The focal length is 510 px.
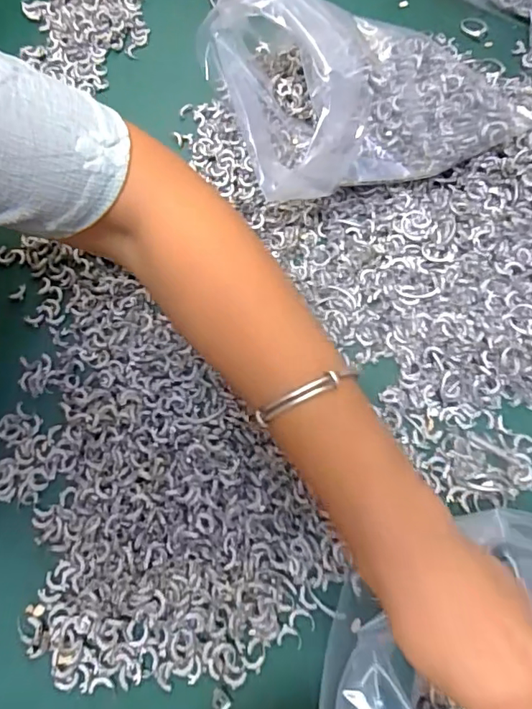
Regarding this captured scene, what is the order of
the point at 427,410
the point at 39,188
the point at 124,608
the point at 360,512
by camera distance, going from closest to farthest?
the point at 39,188, the point at 360,512, the point at 124,608, the point at 427,410

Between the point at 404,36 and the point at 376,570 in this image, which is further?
the point at 404,36

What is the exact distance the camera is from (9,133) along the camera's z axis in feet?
0.609

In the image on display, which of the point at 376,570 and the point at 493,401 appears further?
the point at 493,401

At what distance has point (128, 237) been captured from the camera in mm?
249

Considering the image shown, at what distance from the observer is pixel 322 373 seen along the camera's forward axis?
26.0 cm

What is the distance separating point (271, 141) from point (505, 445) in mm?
271

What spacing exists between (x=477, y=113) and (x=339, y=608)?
0.340 meters

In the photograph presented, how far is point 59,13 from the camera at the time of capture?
15.20 inches

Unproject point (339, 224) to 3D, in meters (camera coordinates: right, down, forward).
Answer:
(0.055, -0.104, 0.386)

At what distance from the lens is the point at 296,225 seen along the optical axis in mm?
383

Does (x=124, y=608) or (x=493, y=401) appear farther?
(x=493, y=401)

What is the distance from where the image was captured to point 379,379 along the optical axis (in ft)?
1.248

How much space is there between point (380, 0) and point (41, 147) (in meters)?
0.432

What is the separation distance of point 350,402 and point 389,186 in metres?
0.203

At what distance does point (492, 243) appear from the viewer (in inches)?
15.05

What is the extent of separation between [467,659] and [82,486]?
22.3cm

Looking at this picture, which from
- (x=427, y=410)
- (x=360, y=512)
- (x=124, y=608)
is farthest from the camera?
(x=427, y=410)

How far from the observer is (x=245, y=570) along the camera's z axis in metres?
0.350

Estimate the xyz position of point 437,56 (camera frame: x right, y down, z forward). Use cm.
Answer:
(13.1, -23.0, 36.2)

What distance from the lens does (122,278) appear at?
36.5cm

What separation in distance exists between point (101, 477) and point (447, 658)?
206mm

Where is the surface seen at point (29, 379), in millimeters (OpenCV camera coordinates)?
(-165, 13, 352)
